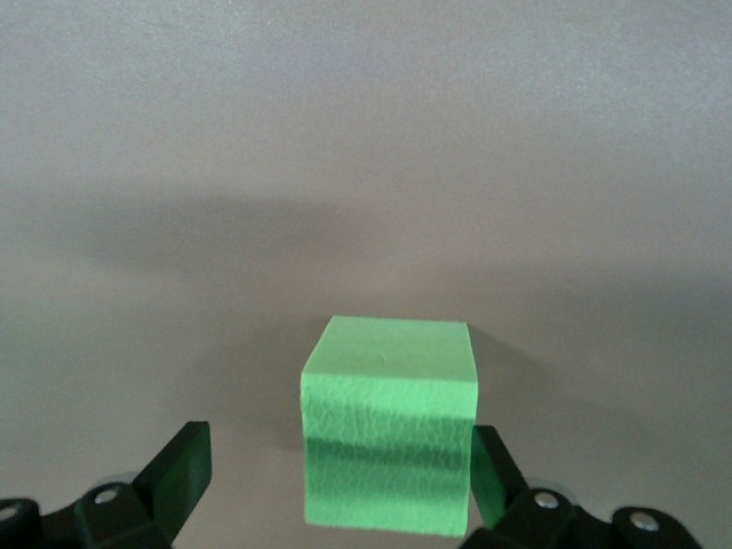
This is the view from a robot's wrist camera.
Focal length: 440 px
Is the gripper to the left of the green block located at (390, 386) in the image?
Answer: yep
